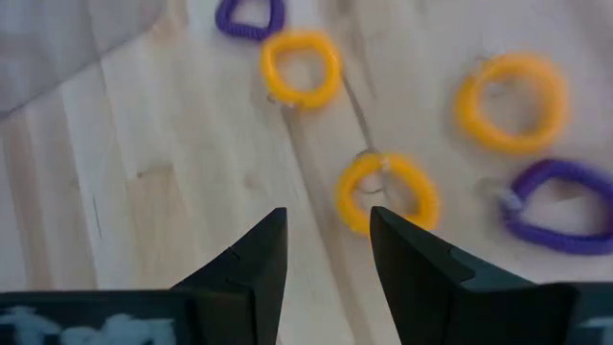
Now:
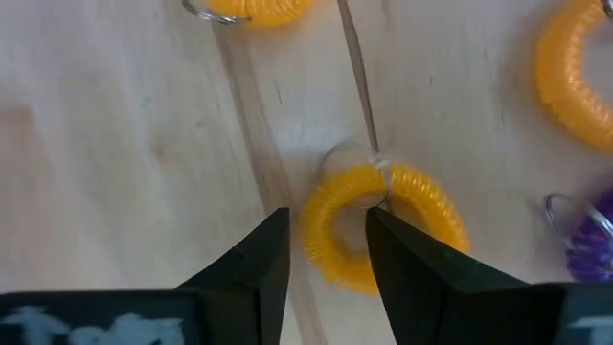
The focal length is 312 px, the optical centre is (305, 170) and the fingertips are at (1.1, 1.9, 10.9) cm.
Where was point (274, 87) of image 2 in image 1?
[316, 138]
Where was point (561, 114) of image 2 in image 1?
[474, 130]
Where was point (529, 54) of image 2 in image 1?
[452, 103]
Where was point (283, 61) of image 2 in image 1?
[320, 125]
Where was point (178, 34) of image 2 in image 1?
[262, 117]
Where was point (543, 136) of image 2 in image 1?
[470, 145]
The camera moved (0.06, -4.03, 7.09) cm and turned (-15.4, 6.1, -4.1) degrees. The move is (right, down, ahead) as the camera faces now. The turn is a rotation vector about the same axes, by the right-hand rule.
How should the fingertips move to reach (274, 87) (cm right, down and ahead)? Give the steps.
Match in image 1: (316, 138)
Lens distortion: small
Corrected for the turn = (316, 138) rotated by (15.4, -6.1, 4.1) degrees = (288, 48)
Shift in y = 48 - 87 = -39 px
Pixels from centre = 48 - 170 = -122 px
Depth = (focal length × move down - pixels from centre × move ahead) / shift = (312 × (-4.03) - (-122) × 7.09) / (-39) = (-1257.36 - (-864.98)) / (-39) = -392.38 / (-39) = 10.1 cm
Right of the camera = (x - centre x) × depth / focal length = (274 - 305) × 10.1 / 312 = -1.0 cm
Down from the camera = (y - centre y) × depth / focal length = (87 - 170) × 10.1 / 312 = -2.7 cm
From the fingertips = (right, down, depth) - fingertips = (-1.0, -2.7, 10.1) - (1.1, 1.9, 10.9) = (-2.1, -4.6, -0.8) cm
If I closed now, would that point be between the fingertips? no
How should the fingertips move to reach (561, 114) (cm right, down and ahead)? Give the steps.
Match in image 1: (474, 130)
Lens distortion: small
Corrected for the turn = (474, 130) rotated by (15.4, -6.1, 4.1) degrees = (448, 56)
Shift in x = 448 - 561 = -113 px
Pixels from centre = 448 - 305 = 143 px
Depth = (focal length × move right - pixels from centre × move ahead) / shift = (312 × 0.06 - 143 × 7.09) / (-113) = (18.72 - 1013.87) / (-113) = -995.15 / (-113) = 8.8 cm
Right of the camera = (x - centre x) × depth / focal length = (561 - 305) × 8.8 / 312 = 7.2 cm
Down from the camera = (y - centre y) × depth / focal length = (114 - 170) × 8.8 / 312 = -1.6 cm
From the fingertips = (right, down, depth) - fingertips = (7.2, -1.6, 8.8) - (1.1, 1.9, 10.9) = (6.1, -3.5, -2.1) cm
If I closed now, would that point be between the fingertips? no
